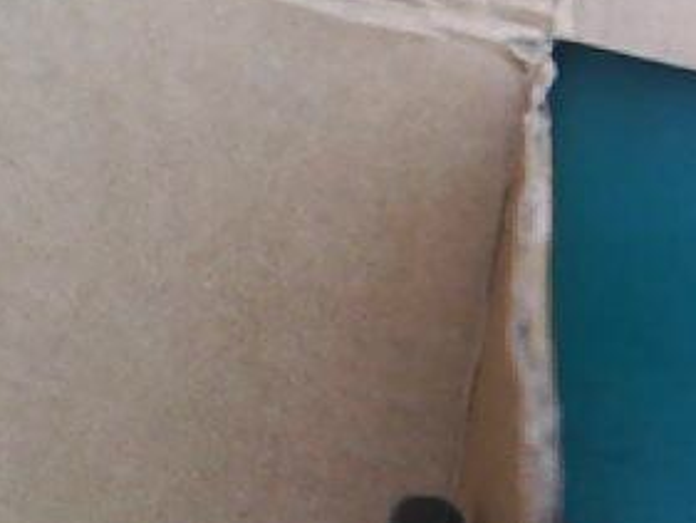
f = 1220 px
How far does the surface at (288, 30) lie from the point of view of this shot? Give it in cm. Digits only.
15.9

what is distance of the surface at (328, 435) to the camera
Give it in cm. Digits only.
17.1

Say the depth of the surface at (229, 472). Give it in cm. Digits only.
17.8

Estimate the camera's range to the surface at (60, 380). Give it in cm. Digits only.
17.9

